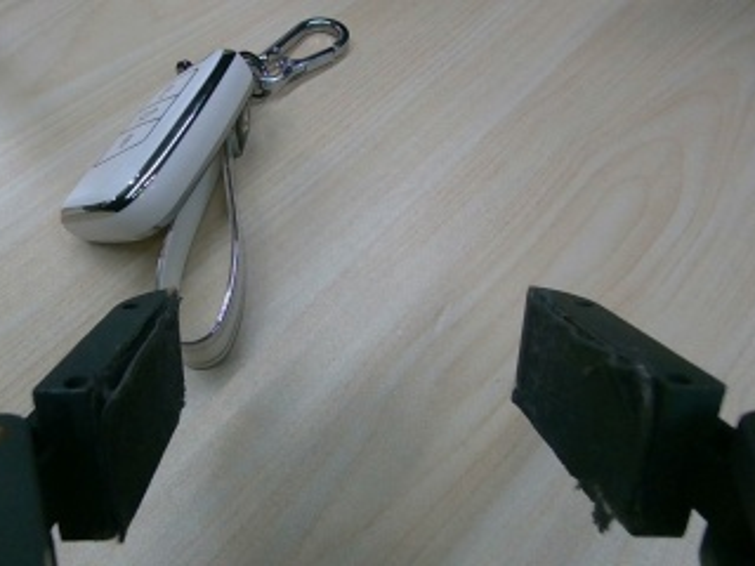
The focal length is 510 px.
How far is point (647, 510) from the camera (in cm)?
6.7
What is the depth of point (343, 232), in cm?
15.5
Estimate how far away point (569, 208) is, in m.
0.158
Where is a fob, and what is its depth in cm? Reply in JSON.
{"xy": [126, 201], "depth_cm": 13.1}
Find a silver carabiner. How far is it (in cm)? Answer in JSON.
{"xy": [279, 69], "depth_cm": 18.4}
